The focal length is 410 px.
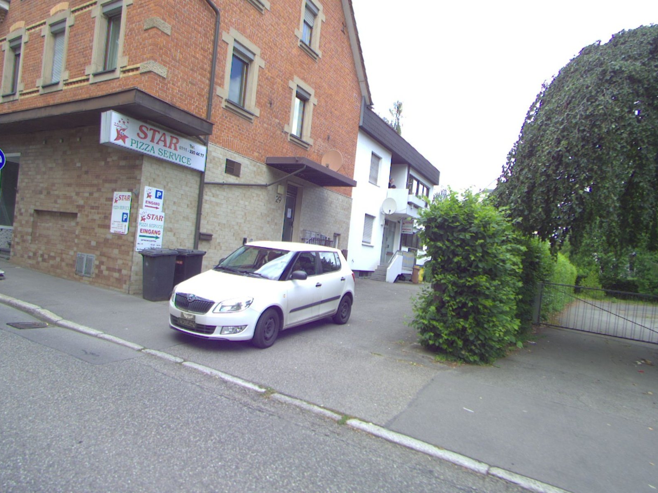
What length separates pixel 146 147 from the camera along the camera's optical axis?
8.61m

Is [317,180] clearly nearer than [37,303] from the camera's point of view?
No

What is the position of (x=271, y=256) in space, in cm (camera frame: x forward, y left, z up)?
(738, 105, -18)

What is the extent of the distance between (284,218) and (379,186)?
831 centimetres

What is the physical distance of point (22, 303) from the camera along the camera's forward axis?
23.4 ft

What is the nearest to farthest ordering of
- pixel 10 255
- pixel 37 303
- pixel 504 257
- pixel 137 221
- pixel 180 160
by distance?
pixel 504 257 < pixel 37 303 < pixel 137 221 < pixel 180 160 < pixel 10 255

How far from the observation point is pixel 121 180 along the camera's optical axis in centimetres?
909

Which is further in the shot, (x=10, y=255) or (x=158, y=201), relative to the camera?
(x=10, y=255)

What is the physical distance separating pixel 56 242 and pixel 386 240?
618 inches

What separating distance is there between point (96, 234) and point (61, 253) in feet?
5.06

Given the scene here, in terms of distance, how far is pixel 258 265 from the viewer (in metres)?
7.74

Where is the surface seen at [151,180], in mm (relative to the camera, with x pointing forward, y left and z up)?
(9000, 3954, 1418)

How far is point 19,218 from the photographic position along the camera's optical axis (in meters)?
11.4

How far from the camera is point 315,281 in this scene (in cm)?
691

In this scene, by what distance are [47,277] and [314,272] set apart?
24.1 ft

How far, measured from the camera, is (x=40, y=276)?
1012 centimetres

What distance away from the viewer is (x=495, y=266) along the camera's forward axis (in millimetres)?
6125

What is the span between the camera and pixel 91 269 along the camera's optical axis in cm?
944

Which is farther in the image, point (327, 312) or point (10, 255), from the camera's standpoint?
point (10, 255)

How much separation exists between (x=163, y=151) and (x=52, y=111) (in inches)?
111

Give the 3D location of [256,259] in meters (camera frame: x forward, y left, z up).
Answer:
(7.66, 1.38, -0.24)

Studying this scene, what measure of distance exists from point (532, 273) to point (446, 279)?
202 inches

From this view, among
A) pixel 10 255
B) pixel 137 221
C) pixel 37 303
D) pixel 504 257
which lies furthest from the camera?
pixel 10 255
